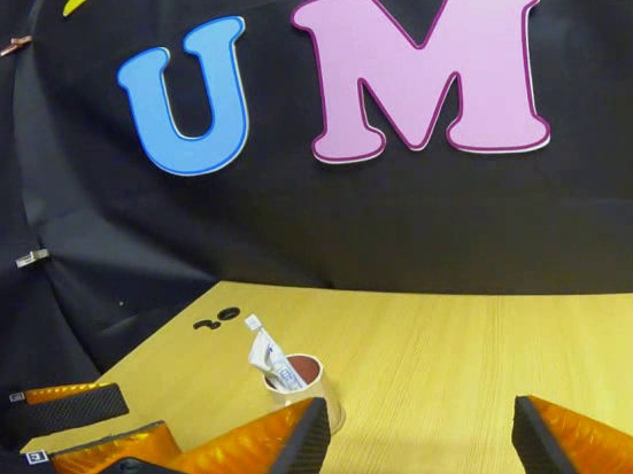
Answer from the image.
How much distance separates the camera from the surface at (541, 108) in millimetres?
416 mm

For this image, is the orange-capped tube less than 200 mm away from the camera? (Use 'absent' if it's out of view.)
absent

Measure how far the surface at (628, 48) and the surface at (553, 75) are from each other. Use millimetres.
134 mm

